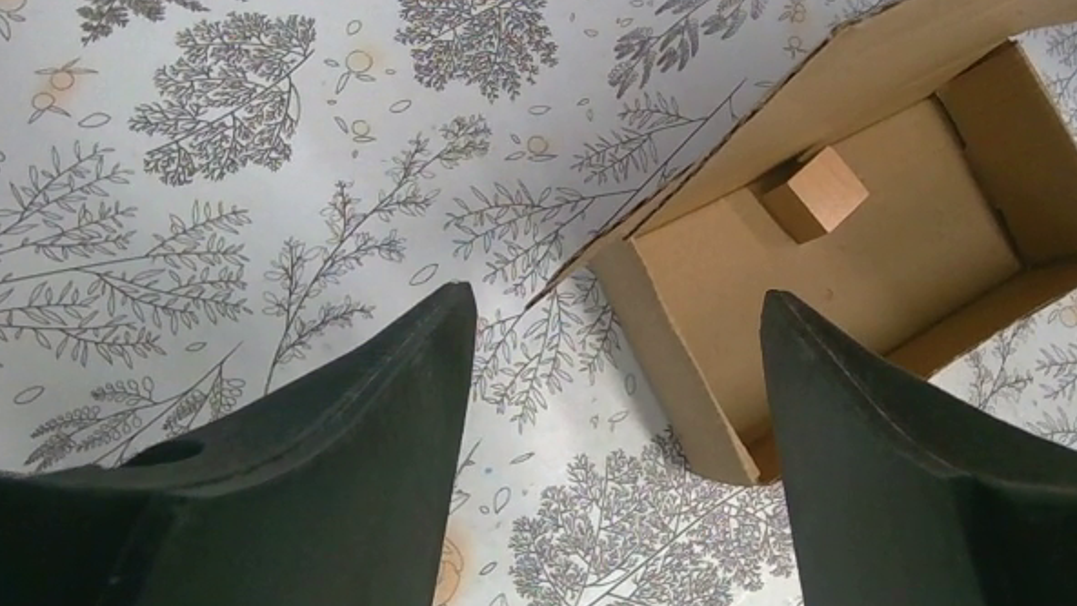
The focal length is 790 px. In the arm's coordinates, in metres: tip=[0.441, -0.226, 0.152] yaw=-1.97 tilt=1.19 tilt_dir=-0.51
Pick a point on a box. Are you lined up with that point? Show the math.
Box: at (974, 235)
Where the gripper would land if lowered straight down: (524, 367)
Error right in the image ≈ 0.193 m
Error up in the image ≈ 0.061 m
Image right, in the arm's axes = (cos(yaw), sin(yaw)) = (cos(-1.97), sin(-1.97)) = (-0.389, -0.921)
Image up, in the arm's axes = (-sin(yaw), cos(yaw)) = (0.921, -0.389)
Move = error right × image right + error up × image up = 0.193 × (-0.389, -0.921) + 0.061 × (0.921, -0.389) = (-0.019, -0.201) m
Goal = tip + move = (0.441, -0.226) + (-0.019, -0.201) = (0.422, -0.427) m
Length of the move = √((-0.019)² + (-0.201)²) = 0.202 m
Lined up (within 0.02 m)? 0.202 ≥ 0.02, so no
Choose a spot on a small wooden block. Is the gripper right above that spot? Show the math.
Small wooden block: at (819, 195)
Where the gripper would land if lowered straight down: (524, 367)
Error right in the image ≈ 0.106 m
Error up in the image ≈ 0.064 m
Image right, in the arm's axes = (cos(yaw), sin(yaw)) = (cos(-1.97), sin(-1.97)) = (-0.389, -0.921)
Image up, in the arm's axes = (-sin(yaw), cos(yaw)) = (0.921, -0.389)
Move = error right × image right + error up × image up = 0.106 × (-0.389, -0.921) + 0.064 × (0.921, -0.389) = (0.018, -0.123) m
Goal = tip + move = (0.441, -0.226) + (0.018, -0.123) = (0.459, -0.349) m
Length of the move = √(0.018² + (-0.123)²) = 0.124 m
Lined up (within 0.02 m)? 0.124 ≥ 0.02, so no
